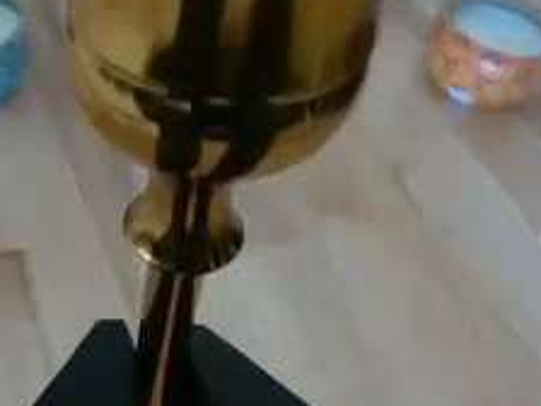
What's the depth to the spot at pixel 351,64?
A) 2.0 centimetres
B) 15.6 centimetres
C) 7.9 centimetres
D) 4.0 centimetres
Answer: C) 7.9 centimetres
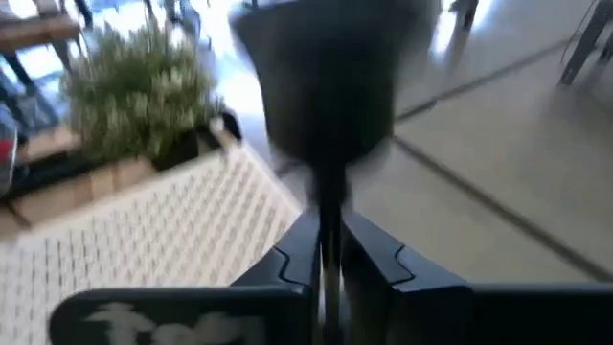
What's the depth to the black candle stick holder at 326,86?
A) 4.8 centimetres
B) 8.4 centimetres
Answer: B) 8.4 centimetres
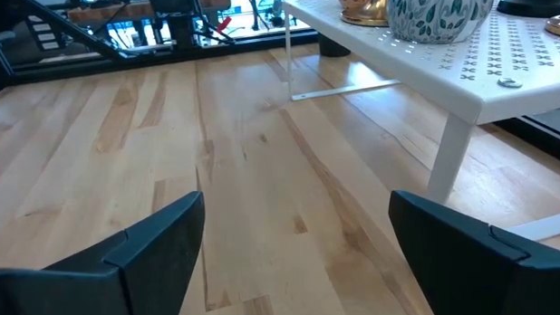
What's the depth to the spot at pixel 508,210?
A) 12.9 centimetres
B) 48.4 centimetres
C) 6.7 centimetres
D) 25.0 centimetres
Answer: D) 25.0 centimetres
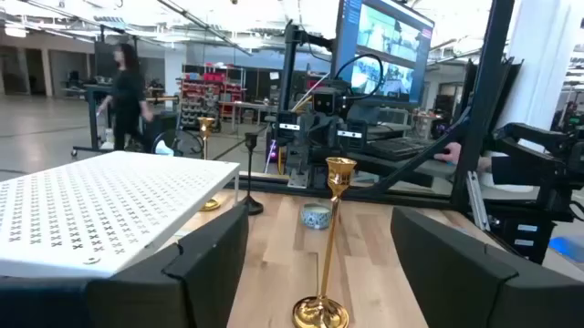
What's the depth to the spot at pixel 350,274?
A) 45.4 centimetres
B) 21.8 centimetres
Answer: A) 45.4 centimetres
